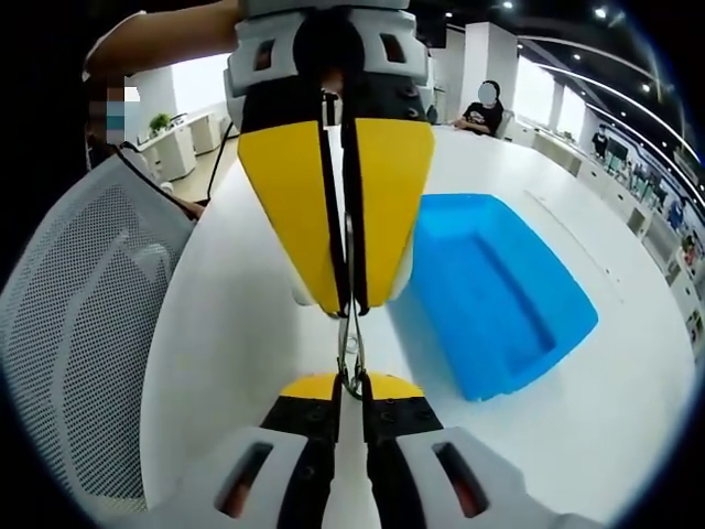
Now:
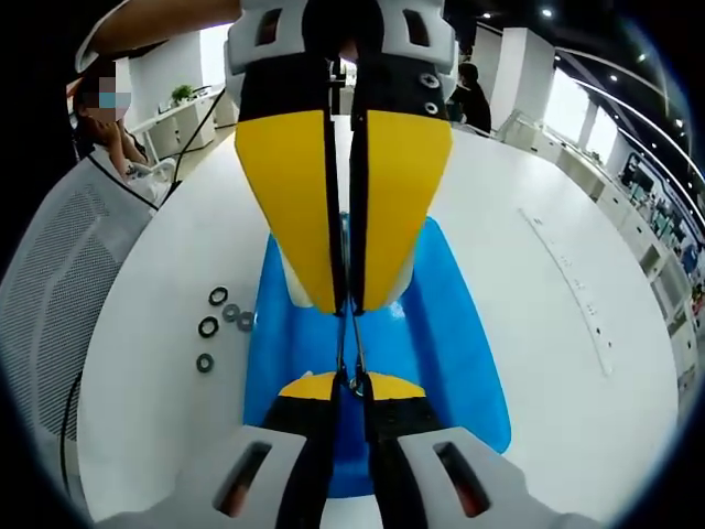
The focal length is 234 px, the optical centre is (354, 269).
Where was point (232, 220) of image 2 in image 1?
hidden
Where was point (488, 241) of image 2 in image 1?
hidden
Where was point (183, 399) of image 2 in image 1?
hidden
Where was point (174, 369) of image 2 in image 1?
[310, 361]
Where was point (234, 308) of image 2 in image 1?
hidden
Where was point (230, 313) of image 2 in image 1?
hidden
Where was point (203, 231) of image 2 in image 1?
hidden
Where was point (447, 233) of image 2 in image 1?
hidden
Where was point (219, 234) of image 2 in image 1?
hidden
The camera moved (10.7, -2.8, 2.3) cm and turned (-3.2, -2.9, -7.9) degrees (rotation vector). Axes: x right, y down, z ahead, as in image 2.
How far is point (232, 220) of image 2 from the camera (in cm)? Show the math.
Match in image 1: hidden, so can't triangulate
Depth by eye ~ 23.7 cm
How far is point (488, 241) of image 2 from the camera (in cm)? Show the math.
Match in image 1: hidden, so can't triangulate
Depth by eye ~ 24.1 cm
